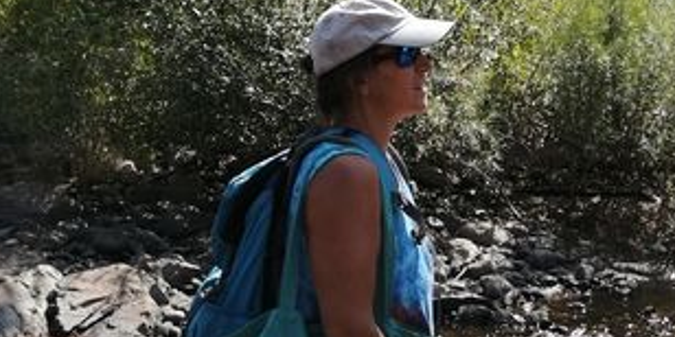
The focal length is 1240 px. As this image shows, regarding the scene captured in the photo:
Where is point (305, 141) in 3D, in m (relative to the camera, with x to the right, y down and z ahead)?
(-0.06, -0.05, 2.37)

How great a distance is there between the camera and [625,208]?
30.1 ft

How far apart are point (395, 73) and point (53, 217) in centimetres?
711

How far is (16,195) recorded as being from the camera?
948cm

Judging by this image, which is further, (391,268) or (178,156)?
(178,156)

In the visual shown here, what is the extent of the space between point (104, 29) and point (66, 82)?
22.5 inches

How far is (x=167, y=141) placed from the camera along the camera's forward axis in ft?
31.3

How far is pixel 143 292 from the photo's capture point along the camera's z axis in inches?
308

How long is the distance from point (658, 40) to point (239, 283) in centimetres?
723

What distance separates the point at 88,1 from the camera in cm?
1132

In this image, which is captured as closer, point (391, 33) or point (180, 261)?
point (391, 33)

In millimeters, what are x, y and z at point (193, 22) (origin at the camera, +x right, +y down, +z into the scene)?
(-1007, -1028, 8915)

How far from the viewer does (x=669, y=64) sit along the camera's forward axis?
29.6ft

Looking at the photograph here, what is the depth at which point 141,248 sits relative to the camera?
869cm

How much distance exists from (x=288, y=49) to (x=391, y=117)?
613 centimetres

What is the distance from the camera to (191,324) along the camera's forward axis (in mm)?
2511

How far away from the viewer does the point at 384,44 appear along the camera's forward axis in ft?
8.13

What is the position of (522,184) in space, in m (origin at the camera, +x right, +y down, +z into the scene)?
(1.43, 0.13, 9.50)

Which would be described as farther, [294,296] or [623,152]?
[623,152]

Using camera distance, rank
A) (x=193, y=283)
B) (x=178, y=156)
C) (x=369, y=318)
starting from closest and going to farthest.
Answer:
(x=369, y=318) → (x=193, y=283) → (x=178, y=156)

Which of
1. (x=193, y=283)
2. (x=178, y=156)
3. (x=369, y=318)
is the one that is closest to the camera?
(x=369, y=318)

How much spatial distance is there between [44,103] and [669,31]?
15.6ft

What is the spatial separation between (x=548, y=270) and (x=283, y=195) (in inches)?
246
